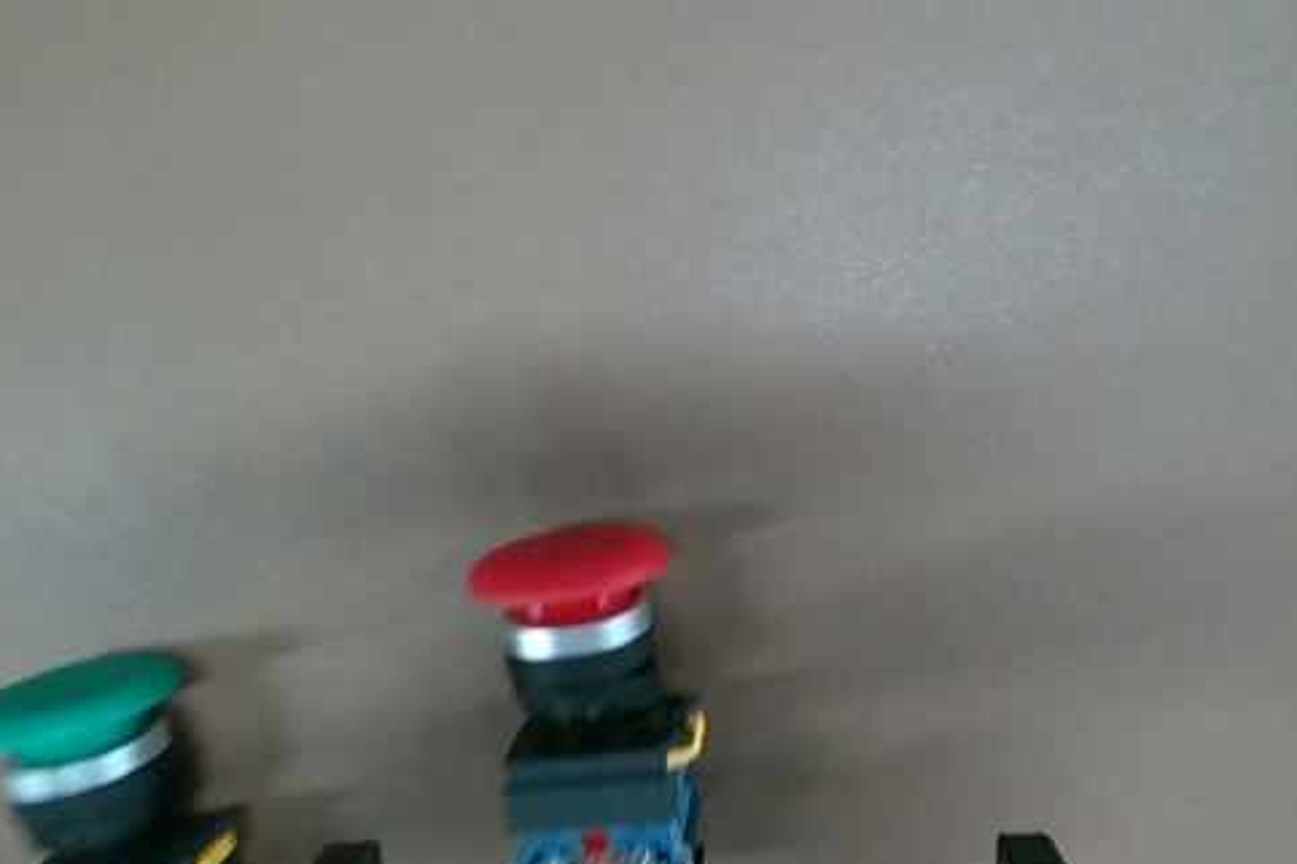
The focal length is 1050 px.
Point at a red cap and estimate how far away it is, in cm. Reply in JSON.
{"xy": [571, 574], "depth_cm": 20.2}
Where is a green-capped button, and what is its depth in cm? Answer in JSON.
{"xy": [68, 714], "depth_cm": 20.5}
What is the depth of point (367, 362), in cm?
21.8
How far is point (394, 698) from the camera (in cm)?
22.8
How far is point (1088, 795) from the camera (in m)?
0.227
